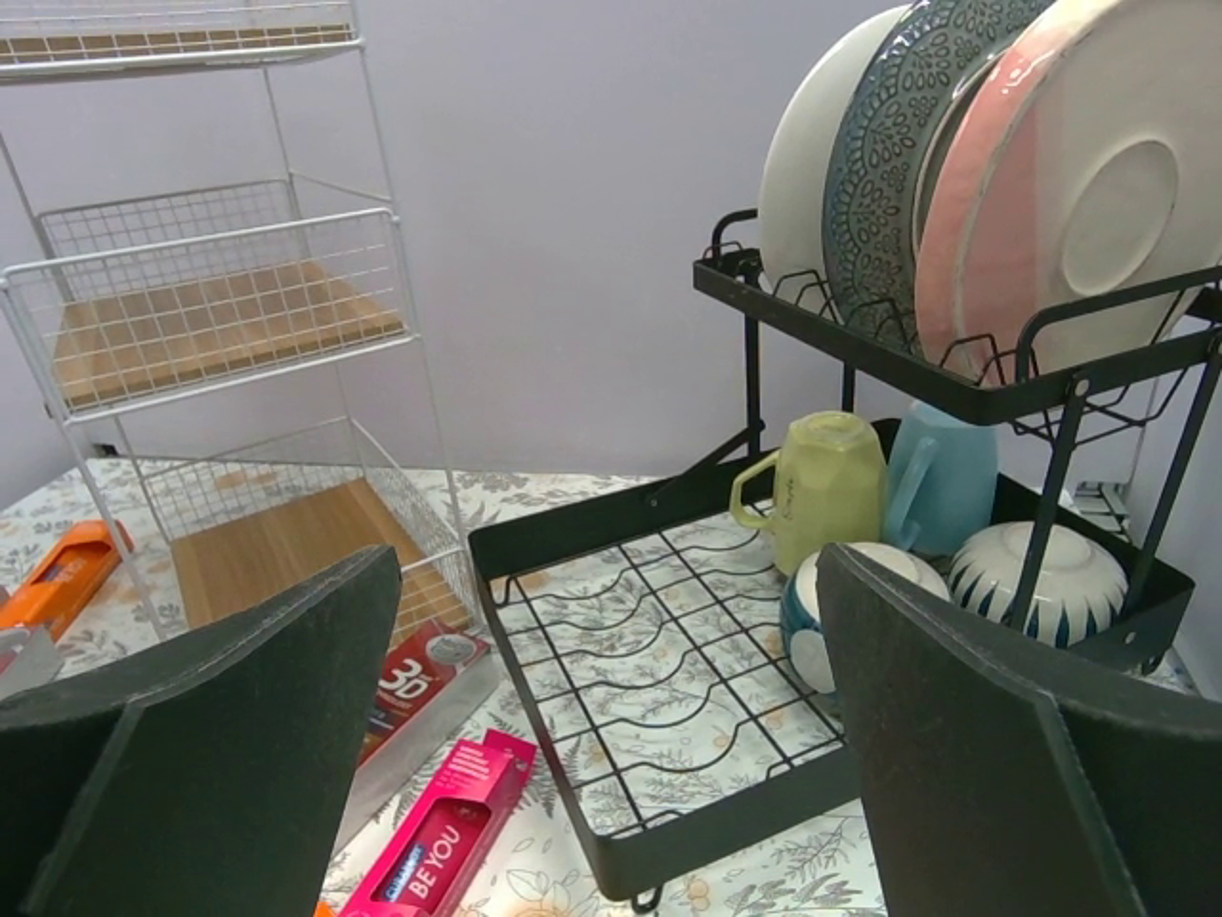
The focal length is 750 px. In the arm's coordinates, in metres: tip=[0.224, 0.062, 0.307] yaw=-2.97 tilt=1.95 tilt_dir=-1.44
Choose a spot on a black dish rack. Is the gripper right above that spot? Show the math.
Black dish rack: pixel (697, 593)
Going straight down, the gripper lands: below the picture
Error right in the picture ≈ 0.040 m
Error up in the picture ≈ 0.342 m
Picture right, in the arm's axes = (cos(yaw), sin(yaw)) = (cos(-2.97), sin(-2.97)) = (-0.985, -0.171)
Picture up, in the arm's axes = (-sin(yaw), cos(yaw)) = (0.171, -0.985)
Move = error right × picture right + error up × picture up = 0.040 × (-0.985, -0.171) + 0.342 × (0.171, -0.985) = (0.019, -0.344) m
New position = tip + move = (0.224, 0.062) + (0.019, -0.344) = (0.243, -0.282) m
Distance to move = √(0.019² + (-0.344)²) = 0.345 m
Lined up (within 0.02 m)? 0.345 ≥ 0.02, so no
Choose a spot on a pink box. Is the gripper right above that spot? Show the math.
Pink box: pixel (430, 860)
Going straight down, the gripper lands: below the picture
Error right in the picture ≈ -0.121 m
Error up in the picture ≈ 0.123 m
Picture right, in the arm's axes = (cos(yaw), sin(yaw)) = (cos(-2.97), sin(-2.97)) = (-0.985, -0.171)
Picture up, in the arm's axes = (-sin(yaw), cos(yaw)) = (0.171, -0.985)
Move = error right × picture right + error up × picture up = -0.121 × (-0.985, -0.171) + 0.123 × (0.171, -0.985) = (0.140, -0.100) m
New position = tip + move = (0.224, 0.062) + (0.140, -0.100) = (0.364, -0.038) m
Distance to move = √(0.140² + (-0.100)²) = 0.172 m
Lined up (within 0.02 m)? 0.172 ≥ 0.02, so no
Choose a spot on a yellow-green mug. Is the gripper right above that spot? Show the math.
Yellow-green mug: pixel (829, 491)
Going straight down, the gripper lands: below the picture
Error right in the picture ≈ 0.134 m
Error up in the picture ≈ 0.328 m
Picture right, in the arm's axes = (cos(yaw), sin(yaw)) = (cos(-2.97), sin(-2.97)) = (-0.985, -0.171)
Picture up, in the arm's axes = (-sin(yaw), cos(yaw)) = (0.171, -0.985)
Move = error right × picture right + error up × picture up = 0.134 × (-0.985, -0.171) + 0.328 × (0.171, -0.985) = (-0.076, -0.346) m
New position = tip + move = (0.224, 0.062) + (-0.076, -0.346) = (0.148, -0.284) m
Distance to move = √((-0.076)² + (-0.346)²) = 0.354 m
Lined up (within 0.02 m)? 0.354 ≥ 0.02, so no
